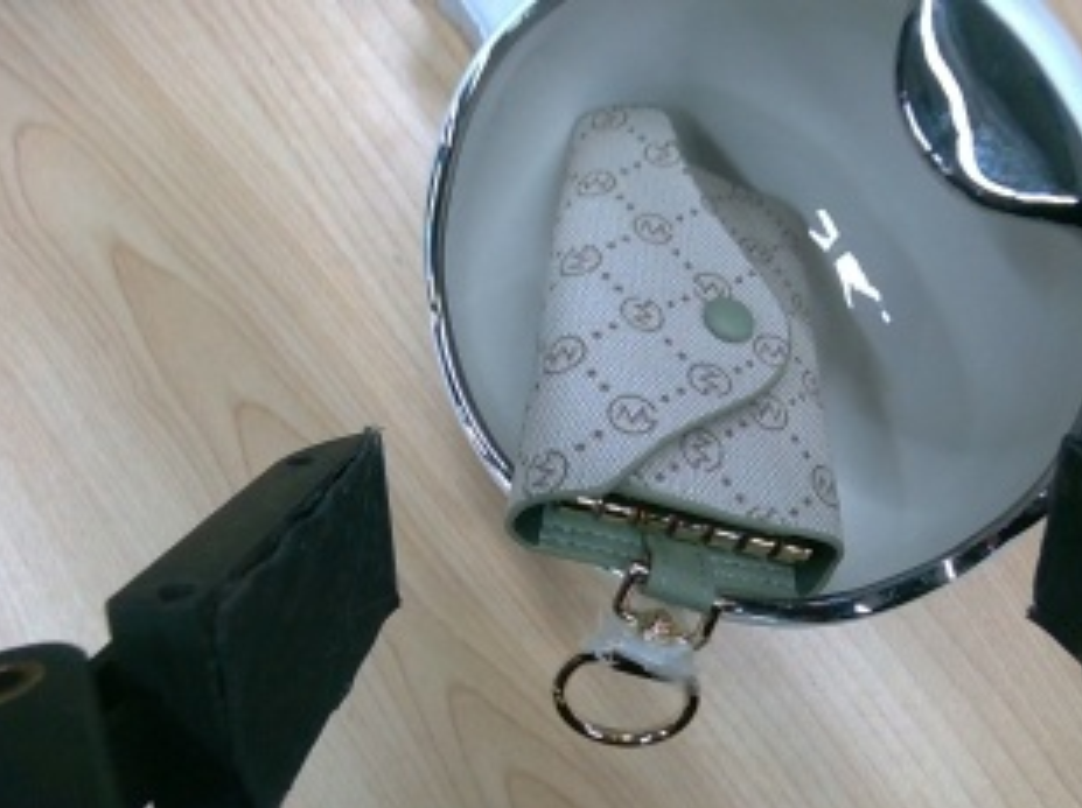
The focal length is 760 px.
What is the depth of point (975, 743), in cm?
22.2
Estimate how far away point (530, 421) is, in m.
0.131
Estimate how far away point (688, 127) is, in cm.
18.2
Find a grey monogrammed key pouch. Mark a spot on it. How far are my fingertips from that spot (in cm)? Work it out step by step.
Where the fingertips would meet: pixel (706, 477), depth ≈ 11.2 cm
Grey monogrammed key pouch: pixel (677, 463), depth ≈ 13.2 cm
Forward = object depth − fingertip depth = 13.2 − 11.2 = 2.0 cm
Right of the fingertips ≈ -0.3 cm
Down from the fingertips ≈ -0.1 cm
Total distance = √(forward² + right² + down²) = √(2.0² + (-0.3)² + (-0.1)²) = 2.0 cm
